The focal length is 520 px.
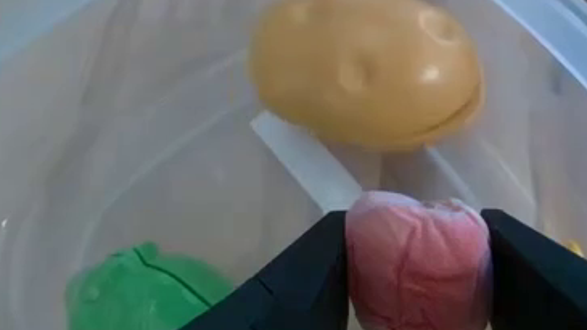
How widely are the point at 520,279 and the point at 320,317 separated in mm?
33

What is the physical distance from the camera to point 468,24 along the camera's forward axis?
0.157 metres

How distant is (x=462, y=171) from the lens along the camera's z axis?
5.57 inches

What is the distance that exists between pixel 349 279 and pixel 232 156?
0.070m

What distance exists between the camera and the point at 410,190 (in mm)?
142

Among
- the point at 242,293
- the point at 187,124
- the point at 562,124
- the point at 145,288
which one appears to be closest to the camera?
the point at 242,293

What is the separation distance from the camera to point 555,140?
0.140 m

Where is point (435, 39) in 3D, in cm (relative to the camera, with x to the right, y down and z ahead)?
(3.4, -3.0, 12.2)

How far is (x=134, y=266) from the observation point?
0.124 metres

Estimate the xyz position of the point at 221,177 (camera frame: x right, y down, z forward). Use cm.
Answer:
(-2.0, 0.4, 15.5)

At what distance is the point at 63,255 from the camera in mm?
156

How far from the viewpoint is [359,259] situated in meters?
0.093

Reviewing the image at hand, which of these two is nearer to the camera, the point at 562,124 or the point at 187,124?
the point at 562,124

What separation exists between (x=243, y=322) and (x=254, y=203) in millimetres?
86

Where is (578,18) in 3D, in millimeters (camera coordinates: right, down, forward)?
(89, -46, 152)

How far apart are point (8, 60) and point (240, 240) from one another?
0.101 metres

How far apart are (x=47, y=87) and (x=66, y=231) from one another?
48mm

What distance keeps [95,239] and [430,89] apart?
0.101 m

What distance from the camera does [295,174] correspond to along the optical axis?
0.494 ft

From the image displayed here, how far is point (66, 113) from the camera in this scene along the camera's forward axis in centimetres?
17.1

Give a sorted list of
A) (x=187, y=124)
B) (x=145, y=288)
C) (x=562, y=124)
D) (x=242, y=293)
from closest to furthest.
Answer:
(x=242, y=293)
(x=145, y=288)
(x=562, y=124)
(x=187, y=124)

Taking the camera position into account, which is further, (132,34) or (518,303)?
(132,34)

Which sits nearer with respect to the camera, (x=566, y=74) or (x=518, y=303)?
(x=518, y=303)
